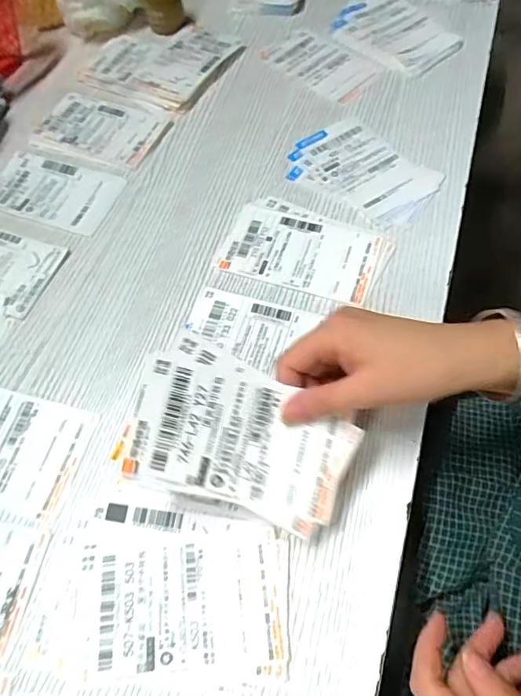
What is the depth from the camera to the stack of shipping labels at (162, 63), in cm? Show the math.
Edges: (81, 80), (244, 46)
Actual size parallel to the image plane ≈ 19.0 cm
Apparent size = √((244 − 81)² + (80 − 46)²) = 167 px
Focal length ≈ 480 px
Distance from the camera = focal length × actual size / apparent size = 480 × 19.0 / 167 = 54.6 cm
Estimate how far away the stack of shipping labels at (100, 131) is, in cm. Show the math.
Edges: (43, 120), (158, 143)
Actual size parallel to the image plane ≈ 12.3 cm
Apparent size = √((158 − 43)² + (143 − 120)²) = 117 px
Distance from the camera = focal length × actual size / apparent size = 480 × 12.3 / 117 = 50.5 cm
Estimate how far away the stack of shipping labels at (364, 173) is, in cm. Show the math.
Edges: (298, 140), (425, 205)
Actual size parallel to the image plane ≈ 13.7 cm
Apparent size = √((425 − 298)² + (205 − 140)²) = 143 px
Distance from the camera = focal length × actual size / apparent size = 480 × 13.7 / 143 = 46.0 cm
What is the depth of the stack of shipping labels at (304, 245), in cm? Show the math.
Edges: (231, 227), (384, 269)
Actual size parallel to the image plane ≈ 13.9 cm
Apparent size = √((384 − 231)² + (269 − 227)²) = 159 px
Distance from the camera = focal length × actual size / apparent size = 480 × 13.9 / 159 = 42.0 cm
